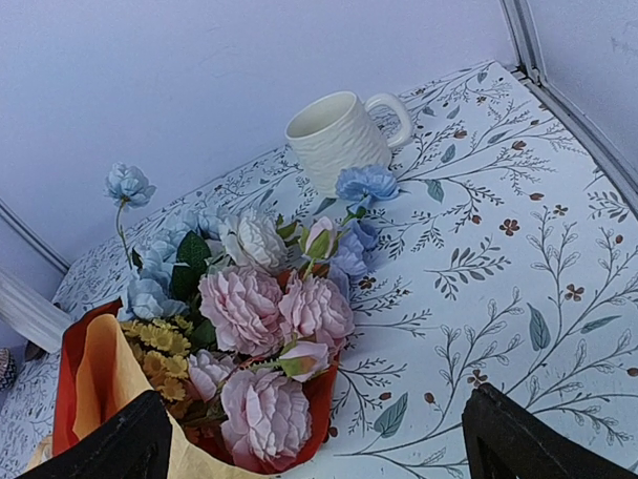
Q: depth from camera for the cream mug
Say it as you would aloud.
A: thirty-four centimetres
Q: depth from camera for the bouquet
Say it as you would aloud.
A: twenty-four centimetres
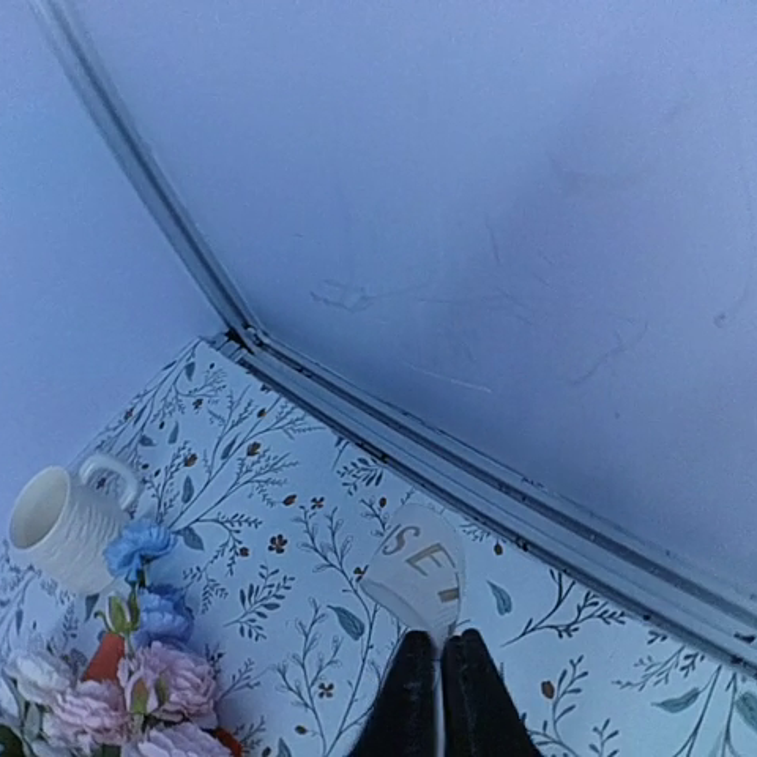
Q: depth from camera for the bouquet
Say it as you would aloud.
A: twenty-four centimetres
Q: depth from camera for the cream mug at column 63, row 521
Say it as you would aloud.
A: thirty-six centimetres
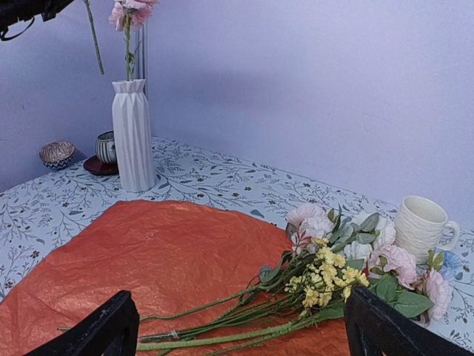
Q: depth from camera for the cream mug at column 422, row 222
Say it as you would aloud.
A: thirty-one centimetres
